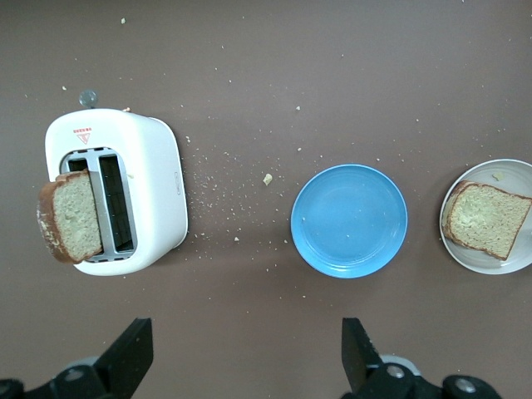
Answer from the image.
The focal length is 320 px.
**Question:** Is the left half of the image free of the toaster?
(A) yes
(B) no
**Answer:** (B) no

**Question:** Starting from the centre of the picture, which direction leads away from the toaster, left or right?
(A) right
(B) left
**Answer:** (A) right

